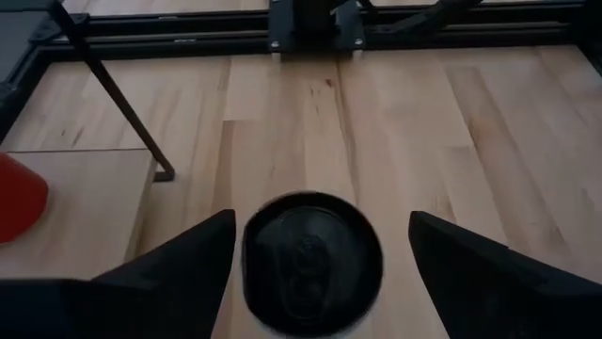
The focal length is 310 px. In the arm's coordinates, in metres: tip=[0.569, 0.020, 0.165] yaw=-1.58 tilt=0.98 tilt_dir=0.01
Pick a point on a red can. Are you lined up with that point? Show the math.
Red can: at (23, 186)
Spot straight below the gripper: (330, 238)
Gap right in the picture ≈ -0.220 m
Gap up in the picture ≈ 0.075 m
Picture right, in the arm's axes = (cos(yaw), sin(yaw)) = (cos(-1.58), sin(-1.58)) = (-0.009, -1.000)
Picture up, in the arm's axes = (-sin(yaw), cos(yaw)) = (1.000, -0.009)
Move = gap right × picture right + gap up × picture up = -0.220 × (-0.009, -1.000) + 0.075 × (1.000, -0.009) = (0.077, 0.219) m
Goal = tip + move = (0.569, 0.020) + (0.077, 0.219) = (0.646, 0.239) m
Length of the move = √(0.077² + 0.219²) = 0.232 m
Lined up (within 0.02 m)? 0.232 ≥ 0.02, so no
